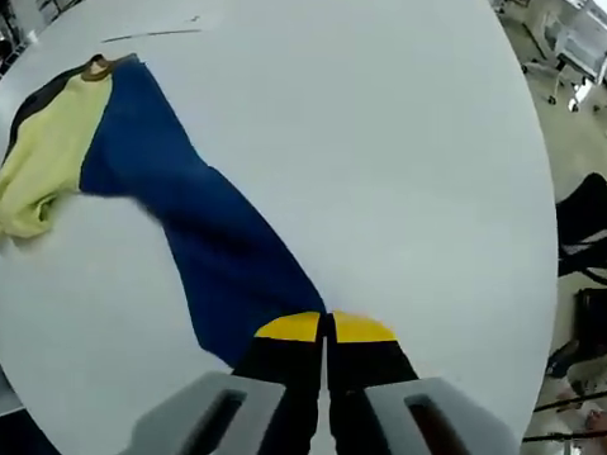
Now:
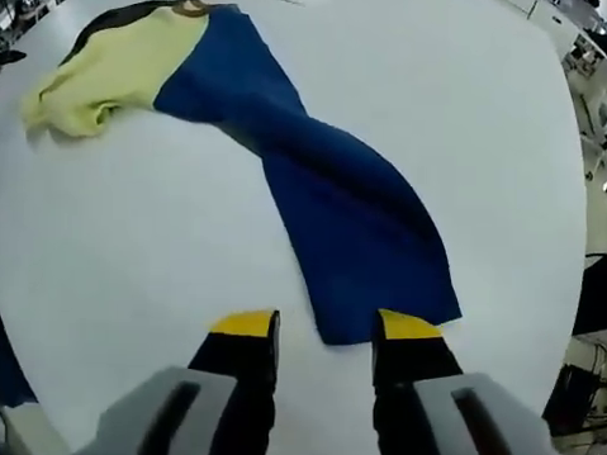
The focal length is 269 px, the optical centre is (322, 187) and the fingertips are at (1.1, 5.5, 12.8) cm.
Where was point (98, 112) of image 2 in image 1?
[38, 210]
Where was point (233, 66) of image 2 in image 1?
[135, 129]
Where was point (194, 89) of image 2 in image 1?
[107, 164]
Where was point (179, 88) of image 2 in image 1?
[95, 166]
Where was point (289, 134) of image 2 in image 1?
[178, 193]
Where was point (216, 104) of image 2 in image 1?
[126, 176]
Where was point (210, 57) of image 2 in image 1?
[116, 124]
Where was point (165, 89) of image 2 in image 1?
[84, 171]
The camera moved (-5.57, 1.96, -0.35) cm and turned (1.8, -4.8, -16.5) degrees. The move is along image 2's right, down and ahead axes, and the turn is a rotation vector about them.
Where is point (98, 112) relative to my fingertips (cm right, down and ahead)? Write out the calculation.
Match in image 1: (38, 210)
Lens distortion: too large to triangulate
Depth ~ 17.7 cm
Right of the camera ~ -20.8 cm
Down from the camera ~ -7.0 cm
From the fingertips = (right, down, depth) - fingertips = (-20.8, -7.0, 17.7) - (1.1, 5.5, 12.8) = (-21.9, -12.5, 4.9) cm
Would closing now pinch that exact spot? no
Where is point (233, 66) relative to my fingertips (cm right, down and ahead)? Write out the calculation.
Match in image 1: (135, 129)
Lens distortion: too large to triangulate
Depth ~ 23.3 cm
Right of the camera ~ -8.6 cm
Down from the camera ~ -11.8 cm
From the fingertips = (right, down, depth) - fingertips = (-8.6, -11.8, 23.3) - (1.1, 5.5, 12.8) = (-9.7, -17.3, 10.5) cm
Would closing now pinch that exact spot? no
